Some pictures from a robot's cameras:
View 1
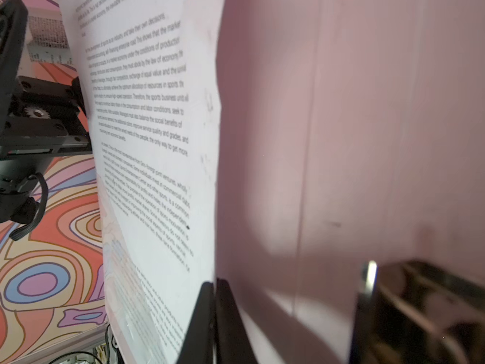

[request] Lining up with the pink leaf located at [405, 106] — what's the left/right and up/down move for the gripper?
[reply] 0.038 m right; 0.074 m up
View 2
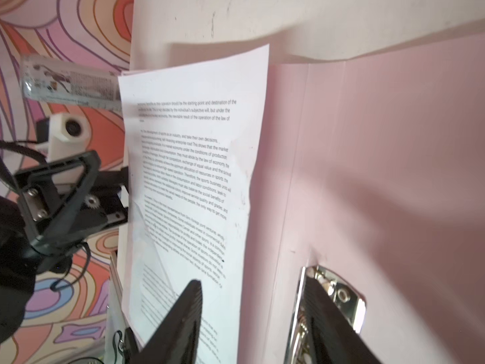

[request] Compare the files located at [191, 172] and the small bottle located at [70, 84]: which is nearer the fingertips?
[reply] the files
